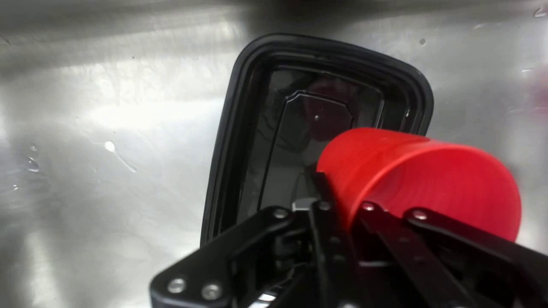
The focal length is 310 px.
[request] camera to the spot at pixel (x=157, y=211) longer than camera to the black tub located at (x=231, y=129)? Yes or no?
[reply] yes
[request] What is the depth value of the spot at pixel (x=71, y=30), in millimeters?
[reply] around 277 millimeters
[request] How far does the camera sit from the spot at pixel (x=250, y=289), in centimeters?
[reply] around 10.5 centimeters
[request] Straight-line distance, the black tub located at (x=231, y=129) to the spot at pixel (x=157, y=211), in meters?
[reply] around 0.138 meters
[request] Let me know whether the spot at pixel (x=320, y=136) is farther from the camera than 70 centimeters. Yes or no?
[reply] no
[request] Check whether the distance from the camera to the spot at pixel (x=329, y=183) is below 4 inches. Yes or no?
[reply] no
